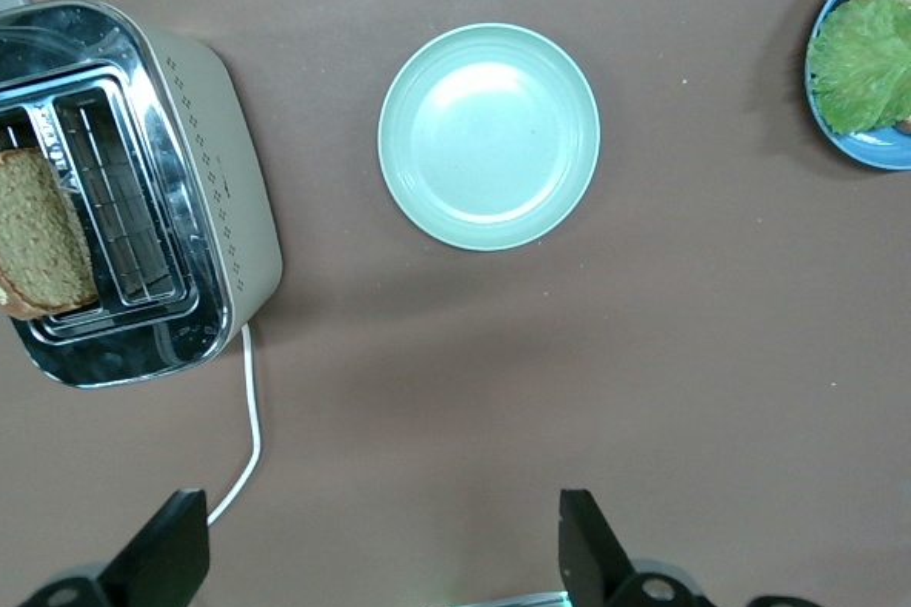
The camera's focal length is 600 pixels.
### Suppose a fan blew on the toaster from the side that faces the centre of the picture. Which way would it get pushed, left or right?
Left

### Could the gripper sweep through the whole left half of the photo and hit the toaster?
Yes

